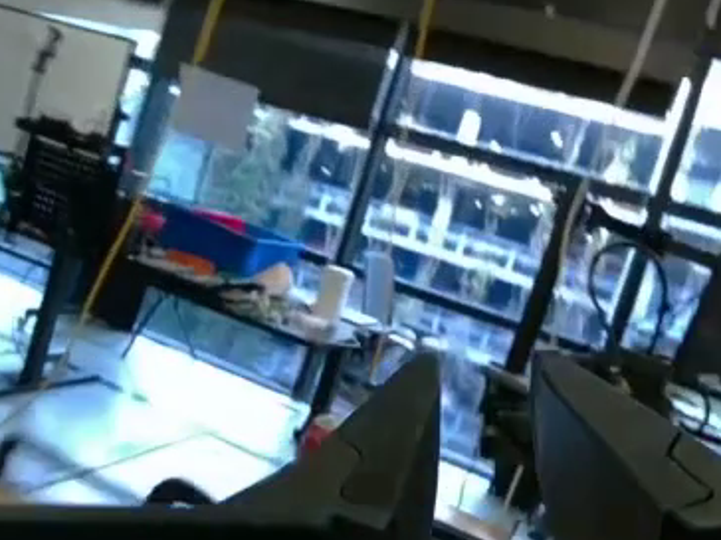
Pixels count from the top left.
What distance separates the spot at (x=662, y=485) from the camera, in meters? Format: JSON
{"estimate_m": 0.059}
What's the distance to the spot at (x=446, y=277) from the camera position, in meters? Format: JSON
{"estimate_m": 3.612}
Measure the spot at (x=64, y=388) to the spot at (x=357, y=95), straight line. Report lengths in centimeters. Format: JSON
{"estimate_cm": 216.9}
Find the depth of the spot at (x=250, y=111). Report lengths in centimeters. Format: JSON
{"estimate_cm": 360.6}
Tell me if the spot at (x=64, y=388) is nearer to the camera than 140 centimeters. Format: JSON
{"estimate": false}
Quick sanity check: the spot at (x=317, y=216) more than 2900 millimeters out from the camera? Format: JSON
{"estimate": true}
